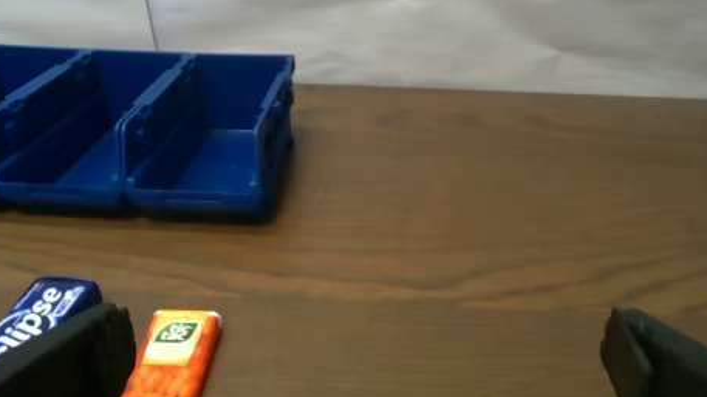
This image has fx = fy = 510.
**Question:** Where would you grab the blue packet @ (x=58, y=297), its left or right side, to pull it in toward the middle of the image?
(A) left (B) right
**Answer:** B

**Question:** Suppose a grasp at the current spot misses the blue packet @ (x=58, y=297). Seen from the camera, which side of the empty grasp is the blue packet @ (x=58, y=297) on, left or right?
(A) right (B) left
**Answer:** B

